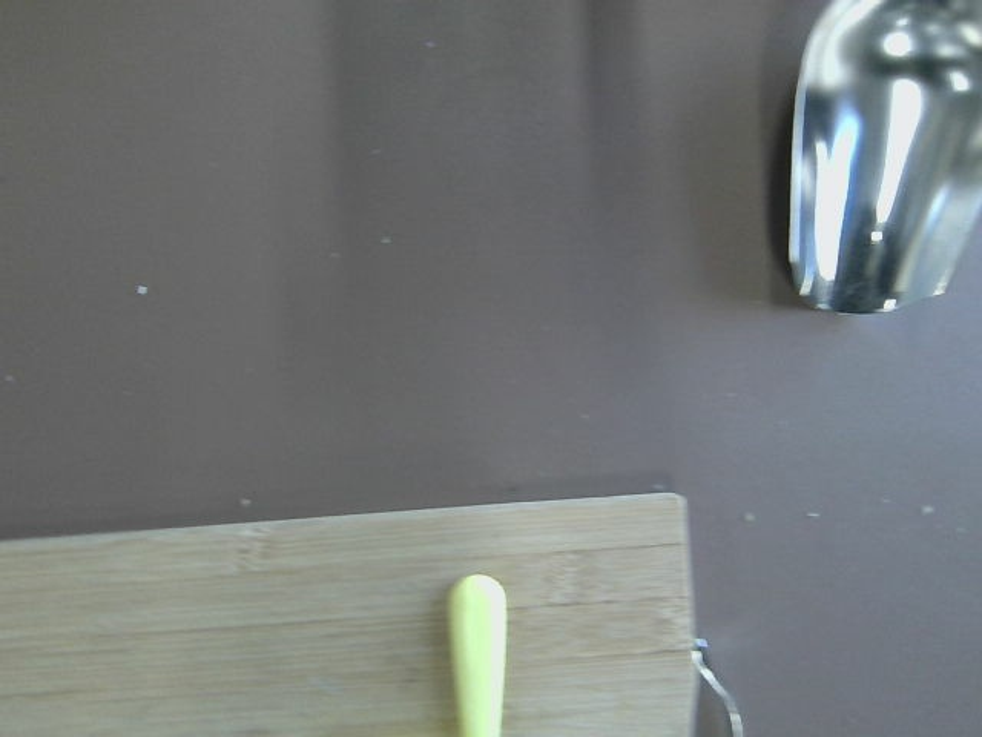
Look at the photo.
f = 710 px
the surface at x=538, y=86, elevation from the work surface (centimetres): 0
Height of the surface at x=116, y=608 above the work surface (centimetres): 2
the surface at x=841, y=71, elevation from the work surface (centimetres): 3
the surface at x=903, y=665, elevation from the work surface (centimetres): 0
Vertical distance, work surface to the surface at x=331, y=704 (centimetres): 2
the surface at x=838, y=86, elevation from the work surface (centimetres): 3
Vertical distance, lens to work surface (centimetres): 32
